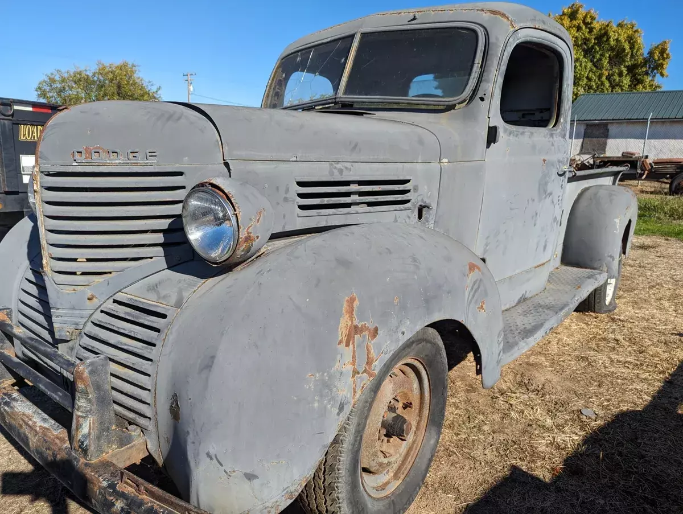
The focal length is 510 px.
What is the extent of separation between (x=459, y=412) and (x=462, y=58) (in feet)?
6.69

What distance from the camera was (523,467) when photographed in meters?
2.55

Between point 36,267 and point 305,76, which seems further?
point 305,76

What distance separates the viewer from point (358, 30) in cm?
317

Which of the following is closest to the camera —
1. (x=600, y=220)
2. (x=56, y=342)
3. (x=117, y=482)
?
(x=117, y=482)

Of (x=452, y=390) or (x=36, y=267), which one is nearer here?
(x=36, y=267)

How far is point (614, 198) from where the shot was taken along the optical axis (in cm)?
430

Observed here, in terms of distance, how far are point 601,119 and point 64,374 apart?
84.7 feet

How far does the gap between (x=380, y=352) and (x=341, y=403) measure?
0.72 feet

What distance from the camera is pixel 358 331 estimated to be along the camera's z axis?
1.65m

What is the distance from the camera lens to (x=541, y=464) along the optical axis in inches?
102

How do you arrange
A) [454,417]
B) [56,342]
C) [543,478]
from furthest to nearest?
[454,417], [543,478], [56,342]

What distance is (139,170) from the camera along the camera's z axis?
1.82 m

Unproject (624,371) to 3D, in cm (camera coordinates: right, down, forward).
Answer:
(202, 81, 365)

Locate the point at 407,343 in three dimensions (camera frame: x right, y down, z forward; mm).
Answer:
(248, 323, 1914)

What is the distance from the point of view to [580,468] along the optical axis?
2.55 metres

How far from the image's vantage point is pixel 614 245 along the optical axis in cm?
420

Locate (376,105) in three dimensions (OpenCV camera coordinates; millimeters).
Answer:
(201, -871, 2934)

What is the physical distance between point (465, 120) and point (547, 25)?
103cm

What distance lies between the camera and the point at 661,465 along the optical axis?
2574 millimetres

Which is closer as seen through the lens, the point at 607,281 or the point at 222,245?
the point at 222,245

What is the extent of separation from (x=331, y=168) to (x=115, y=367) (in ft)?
3.68

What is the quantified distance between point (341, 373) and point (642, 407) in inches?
98.0
